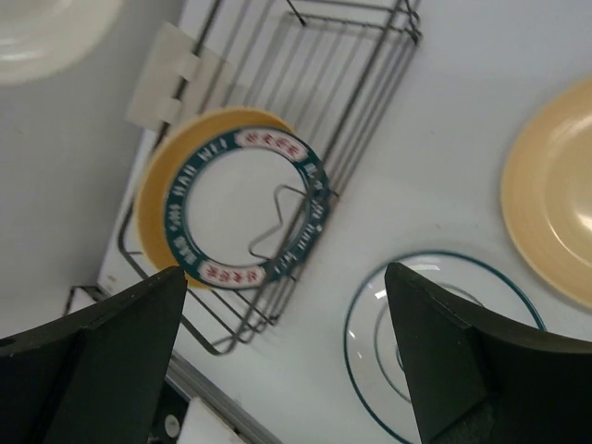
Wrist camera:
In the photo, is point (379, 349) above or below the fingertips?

In the photo, point (379, 349) is below the fingertips.

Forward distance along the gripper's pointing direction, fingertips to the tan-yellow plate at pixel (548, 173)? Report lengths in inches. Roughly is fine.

For the fingertips to be even with the tan-yellow plate at pixel (548, 173), the arm must advance 6 inches.

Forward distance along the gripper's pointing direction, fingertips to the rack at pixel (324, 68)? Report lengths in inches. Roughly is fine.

For the fingertips to be even with the rack at pixel (324, 68), the arm must advance 15 inches.

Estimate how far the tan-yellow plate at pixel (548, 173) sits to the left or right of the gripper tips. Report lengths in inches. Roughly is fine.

Laterally, the tan-yellow plate at pixel (548, 173) lies away from the gripper tips by 9 inches right.

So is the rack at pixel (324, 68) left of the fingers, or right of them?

Measured against the claw, the rack at pixel (324, 68) lies right.

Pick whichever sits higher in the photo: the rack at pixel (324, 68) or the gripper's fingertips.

In the photo, the rack at pixel (324, 68) appears higher than the gripper's fingertips.

